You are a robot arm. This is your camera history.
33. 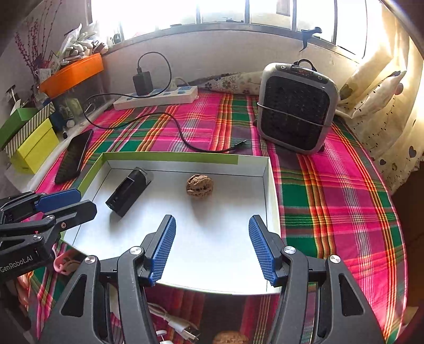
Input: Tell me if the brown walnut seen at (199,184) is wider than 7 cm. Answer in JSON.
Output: {"estimate": false}
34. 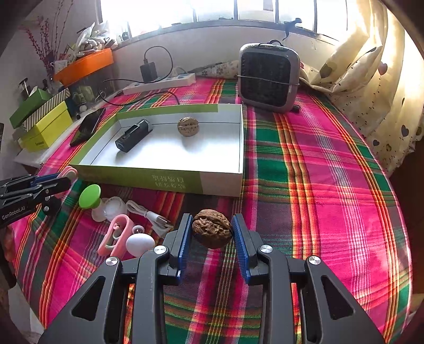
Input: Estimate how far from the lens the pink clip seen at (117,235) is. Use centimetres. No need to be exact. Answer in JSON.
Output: {"estimate_cm": 13}
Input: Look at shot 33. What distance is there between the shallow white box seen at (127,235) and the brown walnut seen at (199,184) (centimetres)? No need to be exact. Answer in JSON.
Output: {"estimate_cm": 10}
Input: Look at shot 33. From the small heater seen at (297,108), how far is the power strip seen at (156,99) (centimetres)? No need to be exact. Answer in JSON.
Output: {"estimate_cm": 34}
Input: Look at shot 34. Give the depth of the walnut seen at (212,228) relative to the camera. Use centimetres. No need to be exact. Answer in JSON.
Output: {"estimate_cm": 10}
